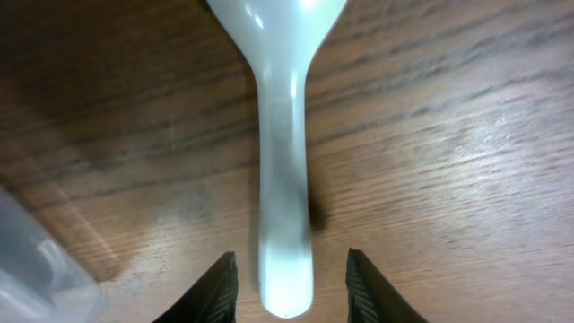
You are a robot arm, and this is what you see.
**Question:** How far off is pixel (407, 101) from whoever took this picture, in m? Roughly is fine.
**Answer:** The depth is 0.08 meters.

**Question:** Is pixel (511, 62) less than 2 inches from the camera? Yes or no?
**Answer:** No.

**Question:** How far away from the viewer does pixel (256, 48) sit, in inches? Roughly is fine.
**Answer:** The depth is 3 inches.

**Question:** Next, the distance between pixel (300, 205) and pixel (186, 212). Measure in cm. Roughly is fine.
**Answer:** I'd say 4 centimeters.

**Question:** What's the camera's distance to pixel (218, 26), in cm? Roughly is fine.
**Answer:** It's roughly 7 centimeters from the lens.

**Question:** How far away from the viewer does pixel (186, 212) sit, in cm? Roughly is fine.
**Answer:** I'd say 11 centimeters.

